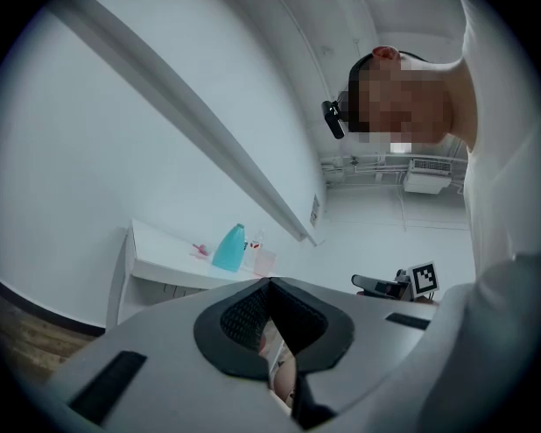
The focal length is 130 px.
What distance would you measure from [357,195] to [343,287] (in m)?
2.03

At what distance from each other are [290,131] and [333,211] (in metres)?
2.10

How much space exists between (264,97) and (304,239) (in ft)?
6.91

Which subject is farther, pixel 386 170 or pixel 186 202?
pixel 386 170

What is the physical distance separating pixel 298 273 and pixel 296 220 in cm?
105.1

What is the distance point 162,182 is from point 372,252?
312.5cm

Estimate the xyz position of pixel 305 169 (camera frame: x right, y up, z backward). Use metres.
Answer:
(0.542, 0.713, -1.911)

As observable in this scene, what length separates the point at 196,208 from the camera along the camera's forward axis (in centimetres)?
80.3

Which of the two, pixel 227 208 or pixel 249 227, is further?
pixel 249 227

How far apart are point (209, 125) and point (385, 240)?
318.3 cm

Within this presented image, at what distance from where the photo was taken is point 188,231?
2.518ft

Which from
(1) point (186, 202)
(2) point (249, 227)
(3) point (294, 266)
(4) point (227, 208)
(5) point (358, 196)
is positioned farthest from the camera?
(5) point (358, 196)

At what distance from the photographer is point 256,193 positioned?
1277mm

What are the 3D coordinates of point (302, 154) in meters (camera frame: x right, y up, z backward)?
(0.464, 0.891, -1.773)

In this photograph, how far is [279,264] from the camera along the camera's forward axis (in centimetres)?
175.3

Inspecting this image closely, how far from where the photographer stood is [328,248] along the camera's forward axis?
2.60 metres

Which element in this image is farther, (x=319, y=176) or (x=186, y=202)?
(x=319, y=176)

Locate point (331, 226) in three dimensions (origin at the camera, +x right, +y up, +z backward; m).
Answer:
(1.341, -0.226, -2.769)

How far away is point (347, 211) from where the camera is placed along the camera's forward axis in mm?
2735

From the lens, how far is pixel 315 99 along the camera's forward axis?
1.55 m

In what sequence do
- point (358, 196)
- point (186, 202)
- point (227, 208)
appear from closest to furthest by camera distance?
1. point (186, 202)
2. point (227, 208)
3. point (358, 196)

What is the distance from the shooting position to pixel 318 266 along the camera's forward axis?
2.54m

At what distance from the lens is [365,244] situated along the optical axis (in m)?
2.27
